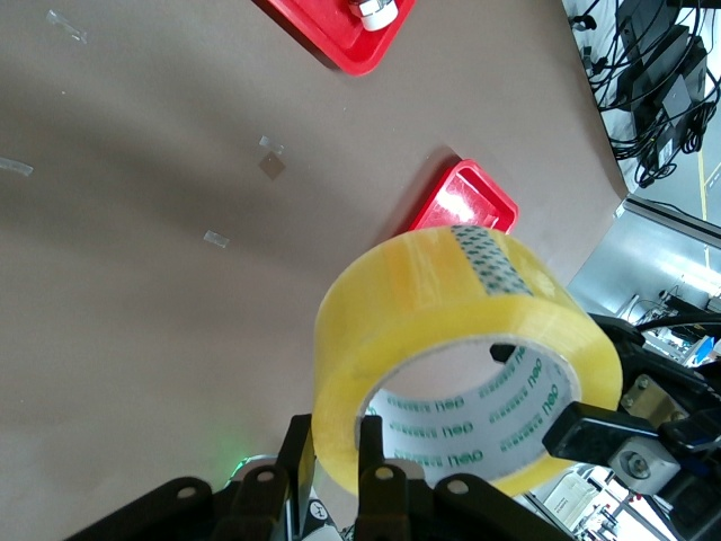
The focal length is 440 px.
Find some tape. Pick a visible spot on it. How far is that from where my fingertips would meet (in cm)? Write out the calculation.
Where the fingertips would meet: at (336, 440), depth ≈ 16.4 cm
Tape: at (421, 307), depth ≈ 12.1 cm
Ahead = object depth − fingertip depth = 12.1 − 16.4 = -4.3 cm
Right of the fingertips ≈ 2.6 cm
Down from the fingertips ≈ -5.3 cm
Straight-line distance = √(ahead² + right² + down²) = √((-4.3)² + 2.6² + (-5.3)²) = 7.3 cm
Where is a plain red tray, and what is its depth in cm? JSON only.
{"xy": [327, 21], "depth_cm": 47.5}
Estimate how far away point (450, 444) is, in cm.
18.7
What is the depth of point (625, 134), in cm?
103.0
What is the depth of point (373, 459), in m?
0.129
